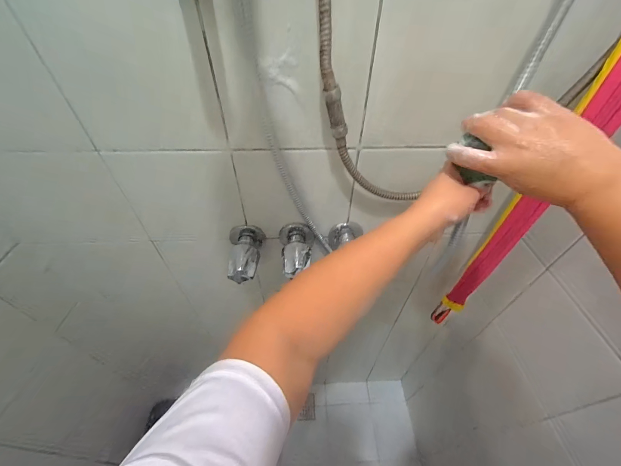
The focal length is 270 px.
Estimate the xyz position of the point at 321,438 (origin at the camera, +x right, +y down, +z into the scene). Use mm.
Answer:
(48, 895, 1162)

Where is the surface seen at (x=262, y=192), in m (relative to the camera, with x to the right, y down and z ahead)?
(-0.088, -0.075, 0.489)

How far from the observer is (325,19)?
0.279m

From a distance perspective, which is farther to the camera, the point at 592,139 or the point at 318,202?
the point at 318,202

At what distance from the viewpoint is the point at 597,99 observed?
32.8 centimetres

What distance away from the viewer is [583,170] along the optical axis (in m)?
0.233

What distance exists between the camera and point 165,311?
663 millimetres

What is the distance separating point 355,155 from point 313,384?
1.129m

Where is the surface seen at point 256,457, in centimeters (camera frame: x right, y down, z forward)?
(-3.6, 14.9, 17.8)

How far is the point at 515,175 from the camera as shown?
0.846 feet

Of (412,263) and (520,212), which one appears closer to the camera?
(520,212)

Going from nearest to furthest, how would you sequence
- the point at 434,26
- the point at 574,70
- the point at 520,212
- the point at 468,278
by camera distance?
1. the point at 434,26
2. the point at 574,70
3. the point at 520,212
4. the point at 468,278

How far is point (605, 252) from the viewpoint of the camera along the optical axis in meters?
0.223

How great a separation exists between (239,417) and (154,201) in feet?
1.555

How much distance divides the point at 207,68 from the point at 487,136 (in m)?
0.330

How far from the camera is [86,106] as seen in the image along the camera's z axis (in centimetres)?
39.0

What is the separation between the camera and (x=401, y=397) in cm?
120.6

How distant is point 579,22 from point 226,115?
0.458 m

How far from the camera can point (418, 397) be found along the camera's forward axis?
1107 mm

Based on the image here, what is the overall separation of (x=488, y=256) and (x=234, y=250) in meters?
0.503

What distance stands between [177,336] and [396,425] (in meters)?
1.039

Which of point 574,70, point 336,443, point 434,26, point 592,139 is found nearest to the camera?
point 592,139

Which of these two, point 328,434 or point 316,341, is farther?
point 328,434
